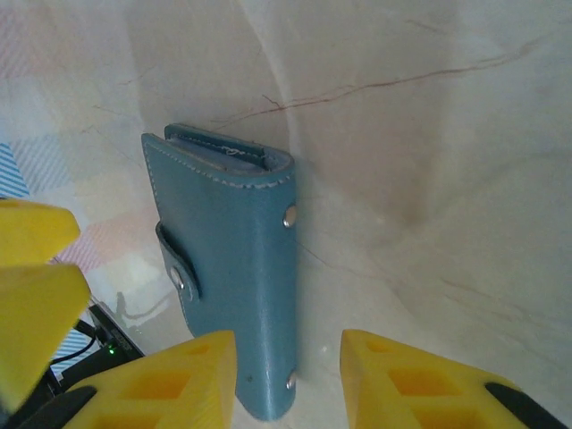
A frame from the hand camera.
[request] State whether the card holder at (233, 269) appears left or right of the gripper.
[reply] left
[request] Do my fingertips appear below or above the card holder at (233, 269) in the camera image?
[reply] below
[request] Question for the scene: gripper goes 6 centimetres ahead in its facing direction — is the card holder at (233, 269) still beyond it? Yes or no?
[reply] no
